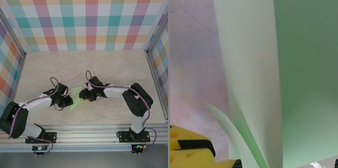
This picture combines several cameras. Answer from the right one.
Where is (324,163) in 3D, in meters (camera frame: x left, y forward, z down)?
(-0.037, 0.119, 0.042)

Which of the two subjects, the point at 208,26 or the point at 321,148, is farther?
the point at 208,26

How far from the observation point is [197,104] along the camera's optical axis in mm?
231

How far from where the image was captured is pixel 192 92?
0.23 metres

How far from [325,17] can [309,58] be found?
1.9 centimetres

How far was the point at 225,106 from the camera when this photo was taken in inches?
7.35

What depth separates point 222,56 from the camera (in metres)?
0.17

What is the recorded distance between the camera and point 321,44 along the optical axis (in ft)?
0.30

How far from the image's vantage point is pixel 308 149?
11.7 centimetres

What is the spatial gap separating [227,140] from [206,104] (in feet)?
0.12

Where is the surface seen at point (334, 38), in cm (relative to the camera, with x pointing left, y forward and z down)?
(-3.2, 8.9, -1.8)

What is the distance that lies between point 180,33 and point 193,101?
0.215 feet

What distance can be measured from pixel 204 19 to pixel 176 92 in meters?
0.12

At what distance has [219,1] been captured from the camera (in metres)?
0.14

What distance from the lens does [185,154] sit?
0.15m

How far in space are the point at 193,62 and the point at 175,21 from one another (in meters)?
0.04

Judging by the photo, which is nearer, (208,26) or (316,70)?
(316,70)

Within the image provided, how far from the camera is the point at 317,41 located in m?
0.09

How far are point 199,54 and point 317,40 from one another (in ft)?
0.41

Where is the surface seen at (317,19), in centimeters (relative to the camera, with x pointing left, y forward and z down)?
(-2.5, 9.0, -2.6)
